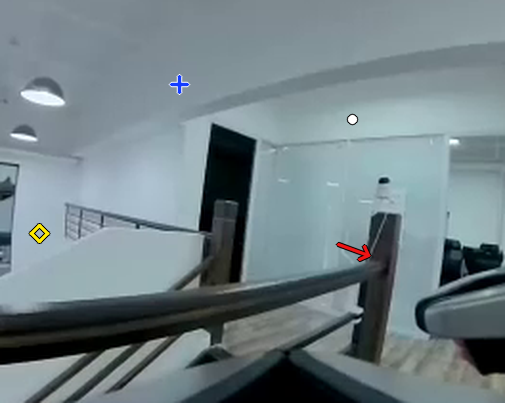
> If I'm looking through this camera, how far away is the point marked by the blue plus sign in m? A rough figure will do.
2.9
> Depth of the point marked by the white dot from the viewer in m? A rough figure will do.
3.6
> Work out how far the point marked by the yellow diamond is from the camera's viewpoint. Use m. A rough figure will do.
5.6
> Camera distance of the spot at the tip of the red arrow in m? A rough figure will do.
1.5
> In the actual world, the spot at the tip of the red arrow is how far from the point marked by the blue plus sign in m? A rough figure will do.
2.5
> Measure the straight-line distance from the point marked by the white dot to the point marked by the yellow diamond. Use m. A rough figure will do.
6.6
